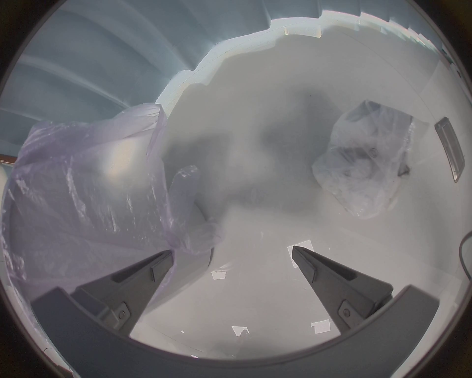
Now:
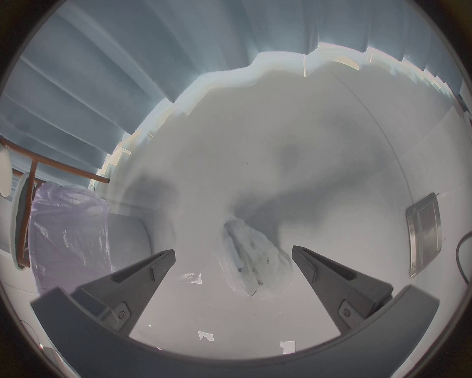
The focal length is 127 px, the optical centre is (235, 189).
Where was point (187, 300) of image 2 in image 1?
[281, 268]
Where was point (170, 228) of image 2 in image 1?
[235, 182]
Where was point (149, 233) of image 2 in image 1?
[200, 202]
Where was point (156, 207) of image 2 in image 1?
[204, 168]
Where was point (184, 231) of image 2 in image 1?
[260, 177]
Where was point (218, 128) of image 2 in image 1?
[262, 76]
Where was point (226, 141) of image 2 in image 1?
[278, 83]
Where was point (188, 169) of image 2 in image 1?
[240, 115]
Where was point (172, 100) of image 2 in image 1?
[193, 67]
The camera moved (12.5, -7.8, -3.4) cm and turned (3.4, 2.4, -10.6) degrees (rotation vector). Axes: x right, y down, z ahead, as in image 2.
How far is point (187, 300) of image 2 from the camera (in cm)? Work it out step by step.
Match in image 1: (281, 268)
Lens distortion: too large to triangulate
Depth ≈ 18.3 cm
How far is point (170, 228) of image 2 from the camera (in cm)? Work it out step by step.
Match in image 1: (235, 182)
Lens distortion: too large to triangulate
Depth ≈ 23.7 cm
